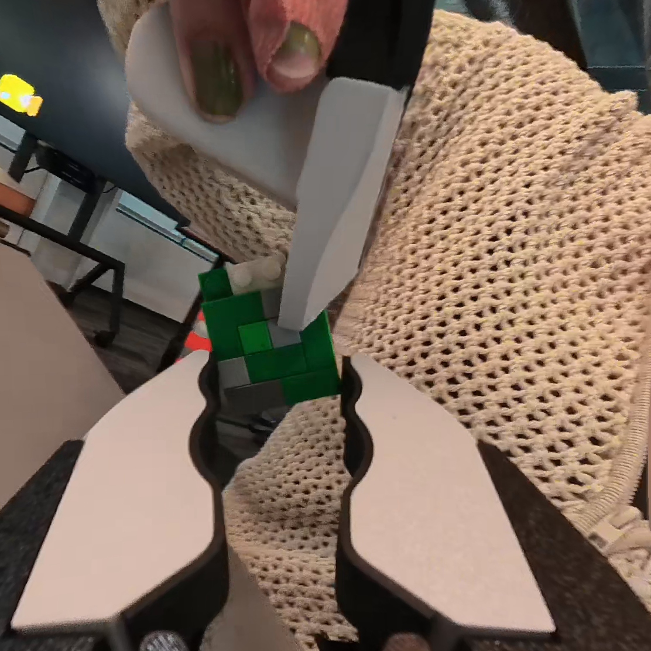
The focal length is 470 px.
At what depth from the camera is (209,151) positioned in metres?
0.11

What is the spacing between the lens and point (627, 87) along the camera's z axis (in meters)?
3.08

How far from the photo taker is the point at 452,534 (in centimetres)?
7.3

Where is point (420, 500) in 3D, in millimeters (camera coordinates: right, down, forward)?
(16, 31, 79)

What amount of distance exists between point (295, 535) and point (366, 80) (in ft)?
0.79

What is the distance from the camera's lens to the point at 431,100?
0.31 meters

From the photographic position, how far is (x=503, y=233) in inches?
10.58

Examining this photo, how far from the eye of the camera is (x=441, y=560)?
0.223 ft

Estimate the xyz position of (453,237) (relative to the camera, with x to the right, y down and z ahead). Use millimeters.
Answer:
(69, -45, 280)

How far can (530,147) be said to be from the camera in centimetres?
28.5

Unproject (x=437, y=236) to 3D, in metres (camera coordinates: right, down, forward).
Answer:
(0.062, -0.047, 0.285)

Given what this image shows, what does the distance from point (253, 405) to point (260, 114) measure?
0.229ft

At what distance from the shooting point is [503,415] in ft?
0.74

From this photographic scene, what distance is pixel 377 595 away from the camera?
0.214ft
